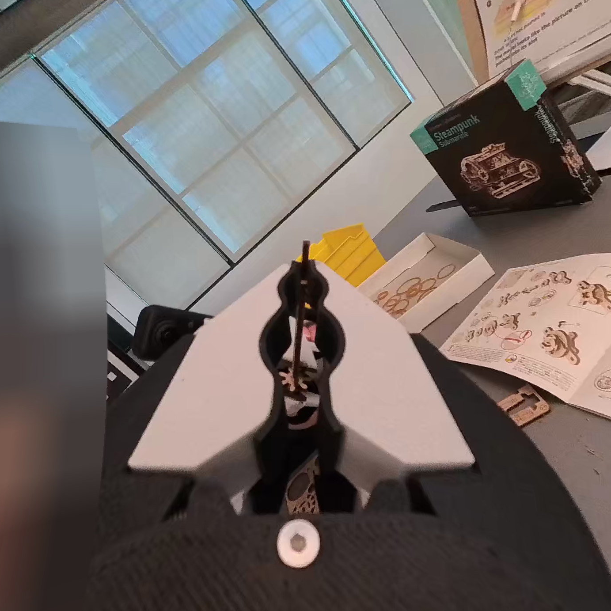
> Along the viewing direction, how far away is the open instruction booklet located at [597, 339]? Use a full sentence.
From the lens, the open instruction booklet located at [597, 339] is about 27.0 cm away.
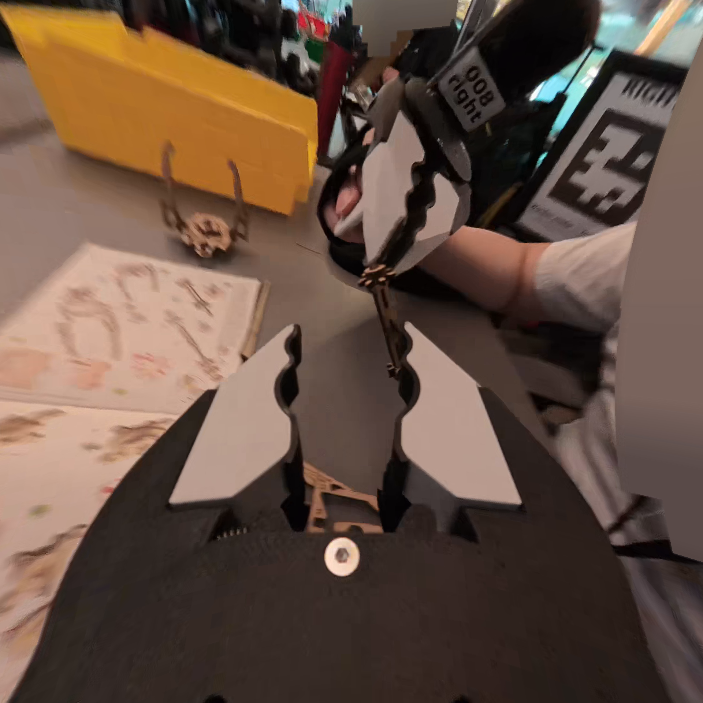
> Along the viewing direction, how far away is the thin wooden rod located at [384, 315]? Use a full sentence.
From the lens, the thin wooden rod located at [384, 315] is about 14.7 cm away.
